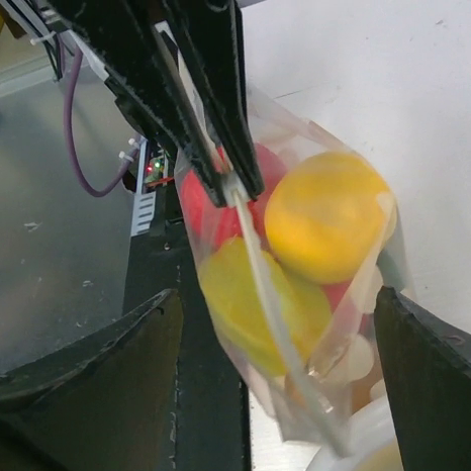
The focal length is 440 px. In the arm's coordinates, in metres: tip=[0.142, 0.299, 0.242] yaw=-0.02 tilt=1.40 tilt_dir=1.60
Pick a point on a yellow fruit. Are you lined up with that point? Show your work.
Yellow fruit: pixel (225, 278)
Where the gripper would land, going straight down: (307, 335)
Offset right in the picture ≈ -0.036 m
Offset up in the picture ≈ 0.027 m
Picture right, in the arm's axes = (cos(yaw), sin(yaw)) = (cos(-0.02), sin(-0.02)) = (1.000, -0.020)
Picture up, in the arm's axes = (-sin(yaw), cos(yaw)) = (0.020, 1.000)
Move = offset right * picture right + offset up * picture up = -0.036 * (1.000, -0.020) + 0.027 * (0.020, 1.000) = (-0.035, 0.028) m
Goal = tip + move = (0.142, 0.299) + (-0.035, 0.028) = (0.107, 0.327) m
Distance to move = sqrt((-0.035)^2 + 0.028^2) = 0.045 m
Lined up (within 0.02 m)? 0.045 >= 0.02, so no
